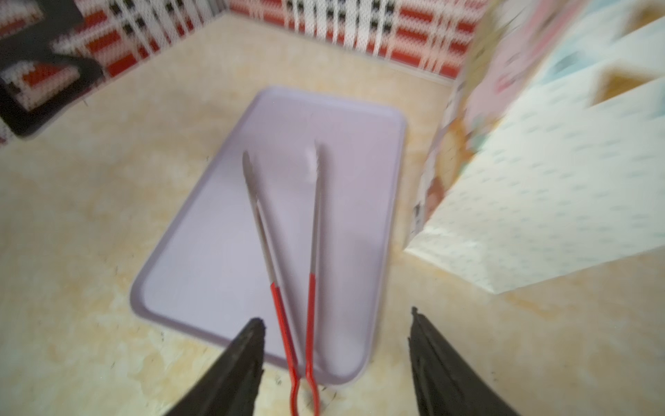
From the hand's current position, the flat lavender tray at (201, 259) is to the left.
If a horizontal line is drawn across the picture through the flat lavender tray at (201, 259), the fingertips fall below it.
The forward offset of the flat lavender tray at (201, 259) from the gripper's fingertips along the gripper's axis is 16.1 cm.
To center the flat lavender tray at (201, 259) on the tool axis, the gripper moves 16.0 cm left and 9.4 cm down.
